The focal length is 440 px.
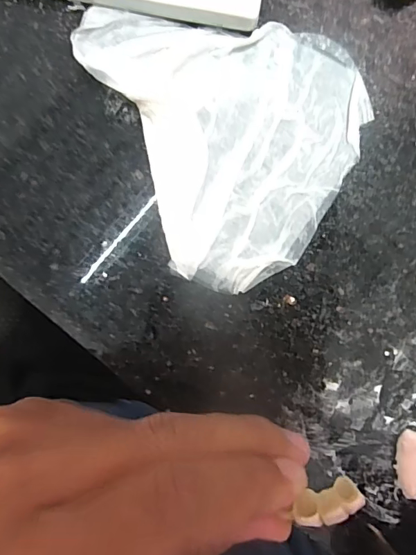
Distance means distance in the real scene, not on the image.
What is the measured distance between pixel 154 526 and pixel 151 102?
119 mm

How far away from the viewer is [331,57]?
0.462 ft

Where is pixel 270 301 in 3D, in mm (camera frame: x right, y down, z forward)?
(22, 8, 155)

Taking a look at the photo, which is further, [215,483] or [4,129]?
[4,129]

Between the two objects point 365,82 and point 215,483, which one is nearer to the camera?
point 215,483

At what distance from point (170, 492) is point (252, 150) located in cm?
10.3

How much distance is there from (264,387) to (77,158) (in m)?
0.102

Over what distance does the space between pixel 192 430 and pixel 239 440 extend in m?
0.015

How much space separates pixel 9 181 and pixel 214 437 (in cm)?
10.5

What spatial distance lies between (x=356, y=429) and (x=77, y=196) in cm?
12.6

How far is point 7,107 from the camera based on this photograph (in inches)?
5.74

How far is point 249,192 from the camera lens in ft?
0.489

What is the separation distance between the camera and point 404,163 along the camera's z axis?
145mm

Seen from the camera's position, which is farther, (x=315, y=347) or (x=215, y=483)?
(x=315, y=347)

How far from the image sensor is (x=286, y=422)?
6.29 inches

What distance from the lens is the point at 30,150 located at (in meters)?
0.148

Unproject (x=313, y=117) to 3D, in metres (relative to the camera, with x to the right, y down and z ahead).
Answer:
(0.036, -0.055, 0.144)

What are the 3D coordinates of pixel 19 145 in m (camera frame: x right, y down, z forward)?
(-0.063, -0.045, 0.148)

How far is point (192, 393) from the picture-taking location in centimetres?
16.0

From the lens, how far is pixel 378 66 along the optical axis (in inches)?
5.53

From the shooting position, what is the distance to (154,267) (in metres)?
0.154
